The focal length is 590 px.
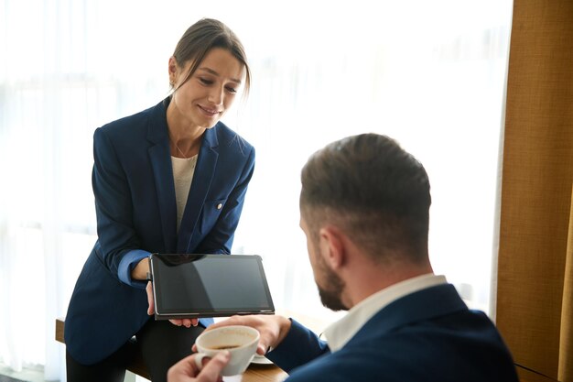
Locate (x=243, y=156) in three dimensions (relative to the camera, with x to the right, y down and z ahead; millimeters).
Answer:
(-131, -107, 1808)

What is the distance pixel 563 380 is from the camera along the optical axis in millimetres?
1568

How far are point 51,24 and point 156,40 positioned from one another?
2.28ft

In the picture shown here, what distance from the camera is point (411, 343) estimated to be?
794 mm

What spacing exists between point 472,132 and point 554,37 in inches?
15.6

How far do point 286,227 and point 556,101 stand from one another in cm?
111

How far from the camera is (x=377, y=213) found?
908 mm

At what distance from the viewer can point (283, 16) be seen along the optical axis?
2295 millimetres

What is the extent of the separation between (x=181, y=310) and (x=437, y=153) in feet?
3.43

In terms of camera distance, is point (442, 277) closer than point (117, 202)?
Yes

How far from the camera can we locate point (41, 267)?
3219 millimetres

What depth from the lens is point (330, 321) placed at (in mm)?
2180

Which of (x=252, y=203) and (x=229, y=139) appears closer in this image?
(x=229, y=139)

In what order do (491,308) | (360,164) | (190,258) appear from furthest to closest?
(491,308), (190,258), (360,164)

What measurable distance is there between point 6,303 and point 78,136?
1090 mm

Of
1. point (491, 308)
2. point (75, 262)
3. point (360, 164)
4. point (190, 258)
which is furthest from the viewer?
point (75, 262)

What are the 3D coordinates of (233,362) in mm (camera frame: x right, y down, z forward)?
(-86, 279, 956)

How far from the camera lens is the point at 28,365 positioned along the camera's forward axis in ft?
10.8

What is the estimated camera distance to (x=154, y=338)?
1566 millimetres

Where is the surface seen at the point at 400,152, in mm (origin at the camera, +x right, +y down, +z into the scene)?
(180, -61, 927)

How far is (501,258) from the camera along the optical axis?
67.6 inches

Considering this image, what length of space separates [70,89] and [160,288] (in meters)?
1.93

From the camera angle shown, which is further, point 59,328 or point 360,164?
point 59,328
